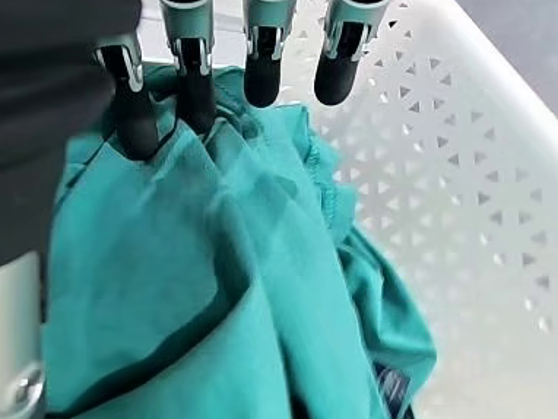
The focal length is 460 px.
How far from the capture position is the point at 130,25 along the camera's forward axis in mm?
63

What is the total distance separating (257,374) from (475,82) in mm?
184

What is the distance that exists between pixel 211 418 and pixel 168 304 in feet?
0.096

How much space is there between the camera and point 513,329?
0.227 meters

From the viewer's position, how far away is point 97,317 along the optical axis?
112 mm

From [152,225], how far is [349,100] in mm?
163

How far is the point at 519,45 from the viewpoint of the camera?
0.446 meters

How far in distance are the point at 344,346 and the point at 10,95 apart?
10.5cm

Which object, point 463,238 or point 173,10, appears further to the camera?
point 463,238

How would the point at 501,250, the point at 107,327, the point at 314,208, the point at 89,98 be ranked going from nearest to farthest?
the point at 89,98 < the point at 107,327 < the point at 314,208 < the point at 501,250

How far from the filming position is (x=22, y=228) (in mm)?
54

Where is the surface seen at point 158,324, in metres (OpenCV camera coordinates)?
(-0.030, 0.029, 0.113)

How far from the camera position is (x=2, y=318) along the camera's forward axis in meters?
0.058

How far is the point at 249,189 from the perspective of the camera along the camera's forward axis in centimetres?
13.7

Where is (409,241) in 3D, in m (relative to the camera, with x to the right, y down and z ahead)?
(0.067, 0.016, 0.248)

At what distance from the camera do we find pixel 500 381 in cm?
23.3

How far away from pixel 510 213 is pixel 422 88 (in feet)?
0.236

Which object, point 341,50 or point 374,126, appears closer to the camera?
point 341,50

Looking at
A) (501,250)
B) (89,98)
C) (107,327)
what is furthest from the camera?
(501,250)

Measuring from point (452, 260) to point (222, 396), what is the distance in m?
0.169

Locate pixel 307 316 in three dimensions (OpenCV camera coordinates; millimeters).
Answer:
(7, 28, 121)

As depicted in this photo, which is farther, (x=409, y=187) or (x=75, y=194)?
(x=409, y=187)

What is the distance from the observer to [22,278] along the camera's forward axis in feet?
0.191
